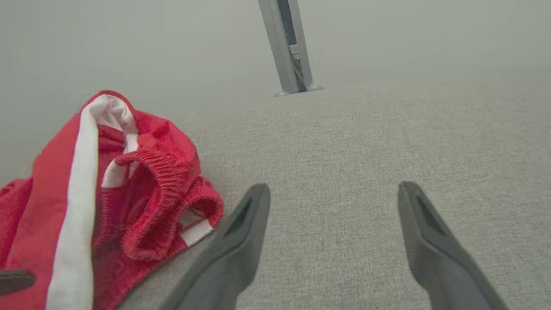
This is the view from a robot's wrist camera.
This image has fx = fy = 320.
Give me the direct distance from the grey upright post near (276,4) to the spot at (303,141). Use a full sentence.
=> The grey upright post near (276,4) and the spot at (303,141) are 43.8 centimeters apart.
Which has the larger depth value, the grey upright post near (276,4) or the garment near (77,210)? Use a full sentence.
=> Of the grey upright post near (276,4) and the garment near (77,210), the camera is farther from the grey upright post.
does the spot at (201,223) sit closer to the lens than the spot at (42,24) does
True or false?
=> true
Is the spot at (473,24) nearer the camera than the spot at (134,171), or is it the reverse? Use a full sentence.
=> Between the spot at (473,24) and the spot at (134,171), the one that comes first in depth is the spot at (134,171).
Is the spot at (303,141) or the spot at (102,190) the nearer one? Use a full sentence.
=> Measured from the camera, the closer of the spot at (303,141) and the spot at (102,190) is the spot at (102,190).
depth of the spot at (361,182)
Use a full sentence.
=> The spot at (361,182) has a depth from the camera of 24.1 centimeters.
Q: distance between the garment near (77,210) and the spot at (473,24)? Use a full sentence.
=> The distance of the garment near (77,210) from the spot at (473,24) is about 72.6 centimeters.
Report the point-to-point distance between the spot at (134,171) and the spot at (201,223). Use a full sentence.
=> The estimated distance from the spot at (201,223) to the spot at (134,171) is 5.5 centimeters.
